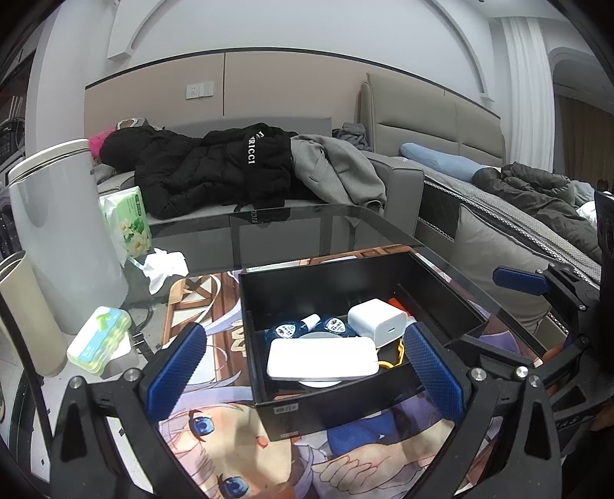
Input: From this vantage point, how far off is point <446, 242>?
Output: about 0.915 m
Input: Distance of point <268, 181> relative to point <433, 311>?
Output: about 0.678 m
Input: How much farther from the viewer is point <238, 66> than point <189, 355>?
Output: about 0.957 m
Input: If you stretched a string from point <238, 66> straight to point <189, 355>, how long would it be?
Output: about 1.559 m
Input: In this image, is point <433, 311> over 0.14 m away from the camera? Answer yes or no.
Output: yes
